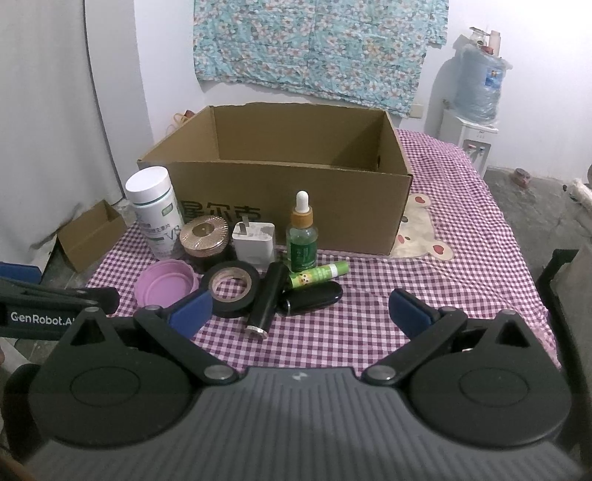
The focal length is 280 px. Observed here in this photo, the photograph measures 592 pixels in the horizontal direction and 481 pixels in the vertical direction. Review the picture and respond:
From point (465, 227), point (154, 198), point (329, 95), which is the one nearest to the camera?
point (154, 198)

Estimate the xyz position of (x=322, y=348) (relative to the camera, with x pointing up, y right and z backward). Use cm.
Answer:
(-10.9, 2.2, -26.5)

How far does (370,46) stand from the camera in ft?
3.731

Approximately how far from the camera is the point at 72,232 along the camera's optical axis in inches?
39.48

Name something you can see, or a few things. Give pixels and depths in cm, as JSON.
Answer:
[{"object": "checked cloth", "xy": [462, 237], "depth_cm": 39.5}, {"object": "cardboard box", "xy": [281, 207], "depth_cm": 31.3}]

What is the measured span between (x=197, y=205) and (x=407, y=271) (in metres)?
0.287

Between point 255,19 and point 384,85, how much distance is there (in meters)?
0.796

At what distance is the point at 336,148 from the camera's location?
0.478 metres

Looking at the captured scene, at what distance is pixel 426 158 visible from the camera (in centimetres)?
57.5

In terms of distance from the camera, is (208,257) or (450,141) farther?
(450,141)

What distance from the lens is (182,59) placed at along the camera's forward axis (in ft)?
3.723

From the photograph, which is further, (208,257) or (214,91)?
(214,91)

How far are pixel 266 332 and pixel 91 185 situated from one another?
55.55 inches

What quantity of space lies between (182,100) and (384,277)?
1420 millimetres

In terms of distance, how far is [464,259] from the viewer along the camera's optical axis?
36.2cm

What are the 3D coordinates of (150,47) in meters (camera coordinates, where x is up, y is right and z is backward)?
(0.867, -0.673, -0.869)

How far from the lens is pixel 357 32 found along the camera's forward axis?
109.2 centimetres

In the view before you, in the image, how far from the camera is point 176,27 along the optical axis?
993 mm
